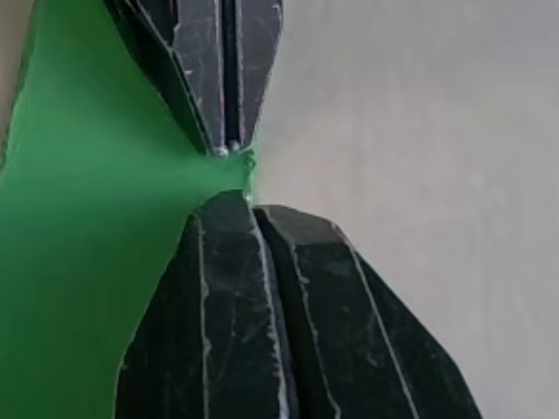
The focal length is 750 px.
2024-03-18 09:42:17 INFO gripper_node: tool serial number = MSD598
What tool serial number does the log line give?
It gives MSD598.

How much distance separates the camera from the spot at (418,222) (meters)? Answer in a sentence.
I'd say 0.111m.

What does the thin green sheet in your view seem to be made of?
Paper or thin card

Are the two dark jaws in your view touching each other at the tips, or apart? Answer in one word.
Apart

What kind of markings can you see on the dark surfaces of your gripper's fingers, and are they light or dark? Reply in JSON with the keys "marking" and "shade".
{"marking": "scratches and worn edges", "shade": "light"}

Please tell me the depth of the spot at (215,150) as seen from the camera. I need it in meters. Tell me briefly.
Around 0.105m.

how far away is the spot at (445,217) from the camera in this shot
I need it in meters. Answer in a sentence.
It's about 0.112m away.

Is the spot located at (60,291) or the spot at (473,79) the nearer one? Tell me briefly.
Looks like the spot located at (60,291).

